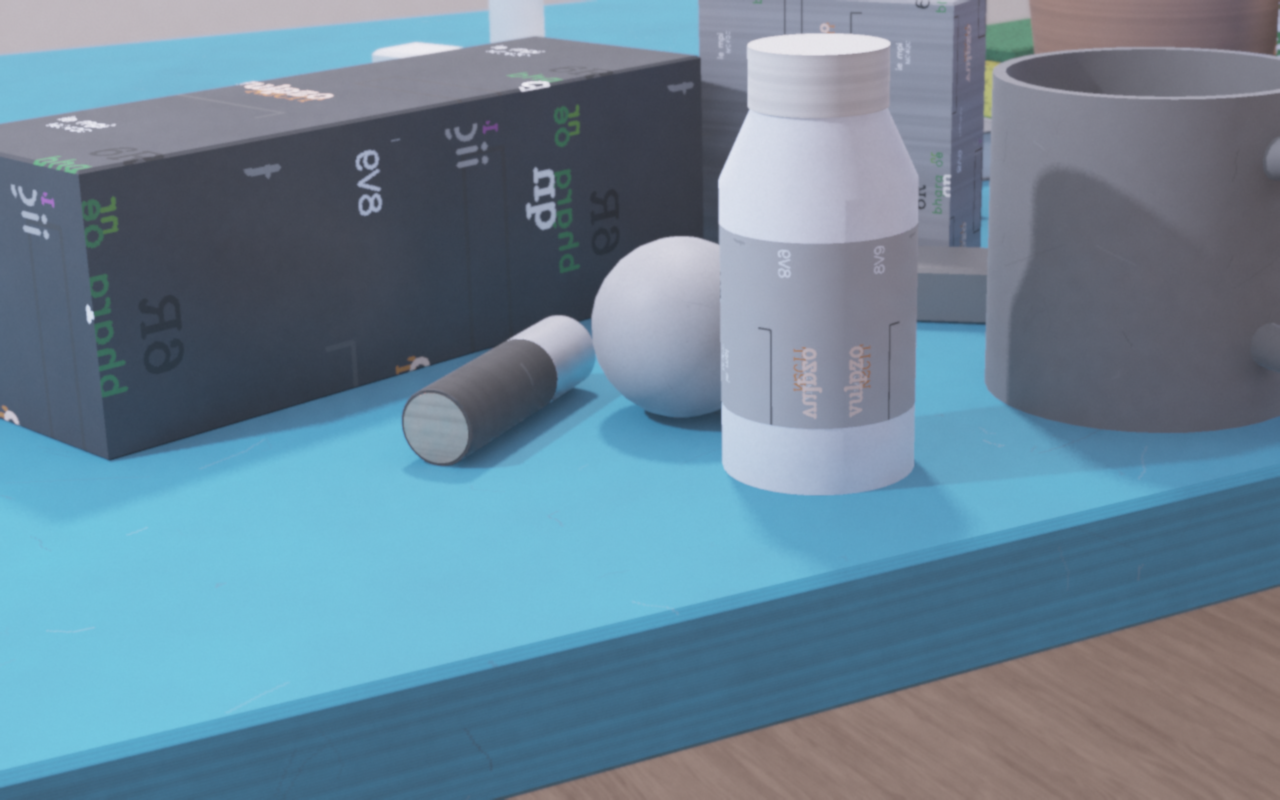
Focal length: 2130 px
Input: Can you measure the battery at (497, 390) to the ball at (663, 327)? No need to be exact.
Output: 4 centimeters
Input: how about the bottle at (818, 273), is it farther than 20 centimeters from the camera
Output: yes
Input: Could you work out the distance between the bottle at (818, 273) and the box at (325, 229)? No need to be exact.
Output: 14 centimeters
